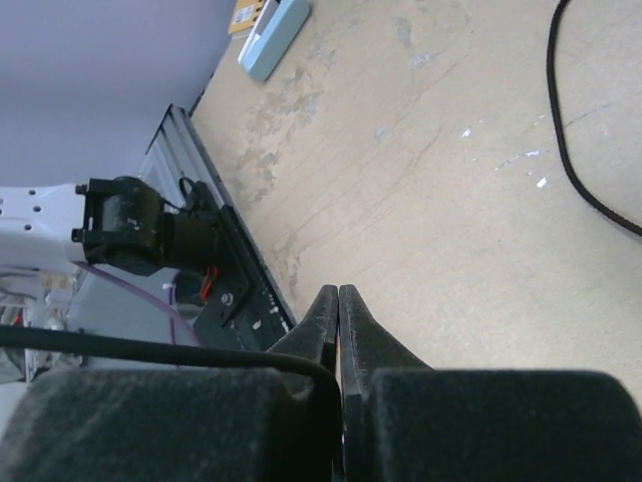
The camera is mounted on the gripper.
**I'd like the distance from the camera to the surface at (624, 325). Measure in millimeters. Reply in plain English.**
Estimated at 227 mm.

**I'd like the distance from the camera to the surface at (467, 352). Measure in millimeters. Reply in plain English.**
Estimated at 289 mm.

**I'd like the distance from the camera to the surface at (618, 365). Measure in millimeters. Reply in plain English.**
Estimated at 226 mm.

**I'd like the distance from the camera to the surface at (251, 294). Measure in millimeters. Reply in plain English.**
Estimated at 467 mm.

